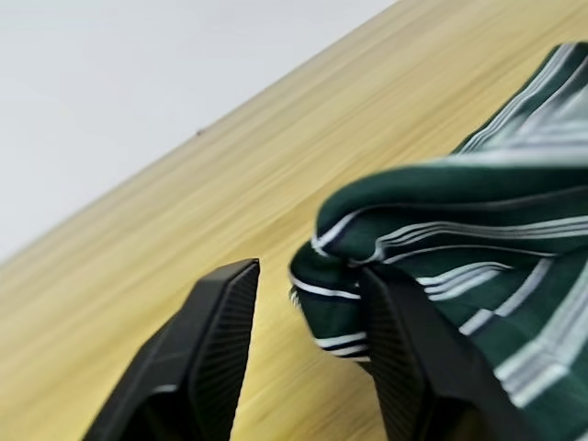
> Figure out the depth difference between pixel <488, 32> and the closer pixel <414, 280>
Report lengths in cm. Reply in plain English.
Something like 23.9 cm.
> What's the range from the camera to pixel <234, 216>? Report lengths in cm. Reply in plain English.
Roughly 27.4 cm from the viewpoint.
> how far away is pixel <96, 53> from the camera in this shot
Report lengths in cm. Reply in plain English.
About 39.9 cm from the camera.
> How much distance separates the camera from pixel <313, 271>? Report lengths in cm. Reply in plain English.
Roughly 8.9 cm from the viewpoint.
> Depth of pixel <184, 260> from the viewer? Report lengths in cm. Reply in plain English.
Its depth is about 25.8 cm.
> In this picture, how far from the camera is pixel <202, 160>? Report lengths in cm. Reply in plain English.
Looks like 43.8 cm.
